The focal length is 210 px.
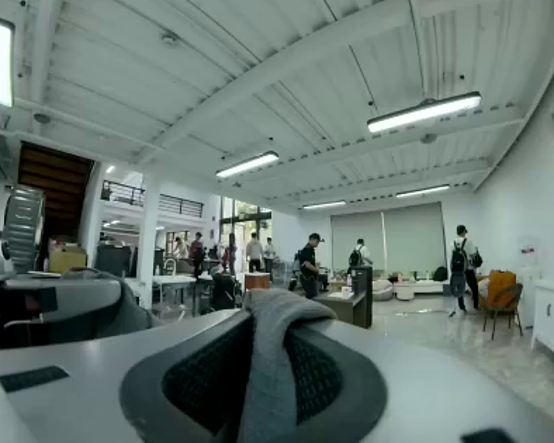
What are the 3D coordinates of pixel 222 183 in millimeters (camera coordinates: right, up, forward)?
(-1191, 834, 4534)

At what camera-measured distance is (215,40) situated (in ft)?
4.35

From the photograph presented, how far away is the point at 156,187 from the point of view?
11.598ft

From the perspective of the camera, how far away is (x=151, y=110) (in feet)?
6.99

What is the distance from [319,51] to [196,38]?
0.99m

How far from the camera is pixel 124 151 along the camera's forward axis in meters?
2.98

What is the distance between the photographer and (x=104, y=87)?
161.8 centimetres

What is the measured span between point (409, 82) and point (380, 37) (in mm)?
688

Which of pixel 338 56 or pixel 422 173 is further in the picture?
pixel 422 173

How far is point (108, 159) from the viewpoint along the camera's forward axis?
278.3cm

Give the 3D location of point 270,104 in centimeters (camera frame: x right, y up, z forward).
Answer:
(-5.8, 131.1, 219.0)

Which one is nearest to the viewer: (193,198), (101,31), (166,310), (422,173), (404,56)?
(101,31)

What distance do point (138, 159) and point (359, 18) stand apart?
3634mm

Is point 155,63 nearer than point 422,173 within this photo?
Yes

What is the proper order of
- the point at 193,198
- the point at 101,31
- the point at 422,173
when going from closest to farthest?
the point at 101,31 → the point at 422,173 → the point at 193,198

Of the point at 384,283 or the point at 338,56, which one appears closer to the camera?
the point at 338,56

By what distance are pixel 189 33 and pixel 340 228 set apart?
17.932 ft

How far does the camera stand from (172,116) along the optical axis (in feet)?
7.50

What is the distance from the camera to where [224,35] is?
129.7 centimetres

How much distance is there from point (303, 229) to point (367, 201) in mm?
1909

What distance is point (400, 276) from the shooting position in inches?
205.90

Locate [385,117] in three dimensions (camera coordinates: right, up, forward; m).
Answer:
(1.110, 1.022, 1.885)

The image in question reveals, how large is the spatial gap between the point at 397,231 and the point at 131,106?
616.2cm
